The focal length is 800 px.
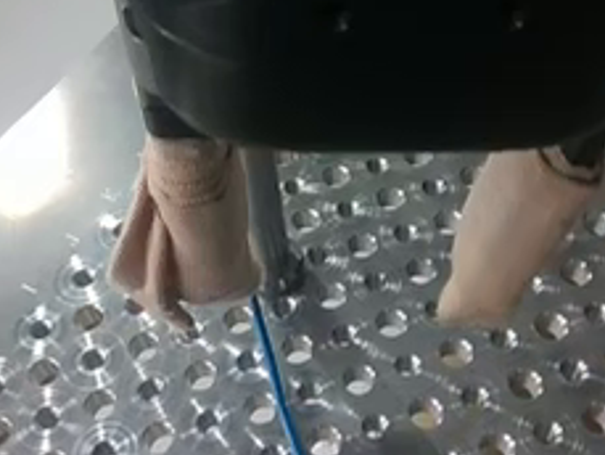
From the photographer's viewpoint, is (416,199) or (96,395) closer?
(96,395)

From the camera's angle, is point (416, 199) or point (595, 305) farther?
point (416, 199)

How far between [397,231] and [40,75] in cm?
108.5

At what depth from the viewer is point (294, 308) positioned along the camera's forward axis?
0.237 m

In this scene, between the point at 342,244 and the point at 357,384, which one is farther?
the point at 342,244

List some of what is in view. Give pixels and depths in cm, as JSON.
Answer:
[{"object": "thin post", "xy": [268, 215], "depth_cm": 21.5}]

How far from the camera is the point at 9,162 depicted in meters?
0.277

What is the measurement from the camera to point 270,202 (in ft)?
0.696

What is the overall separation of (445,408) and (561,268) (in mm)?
58

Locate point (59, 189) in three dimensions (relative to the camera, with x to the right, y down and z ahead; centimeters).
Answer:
(-8.1, -1.3, 26.9)

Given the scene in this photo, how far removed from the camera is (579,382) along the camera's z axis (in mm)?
217

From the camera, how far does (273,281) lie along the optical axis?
23.9cm

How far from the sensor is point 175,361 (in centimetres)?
22.9

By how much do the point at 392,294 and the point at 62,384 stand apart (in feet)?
0.321

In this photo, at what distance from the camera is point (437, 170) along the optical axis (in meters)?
0.261

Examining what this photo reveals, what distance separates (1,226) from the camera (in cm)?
26.1

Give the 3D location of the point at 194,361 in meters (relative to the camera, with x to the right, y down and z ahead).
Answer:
(-0.031, 0.038, 0.229)

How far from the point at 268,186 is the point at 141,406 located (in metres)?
0.071
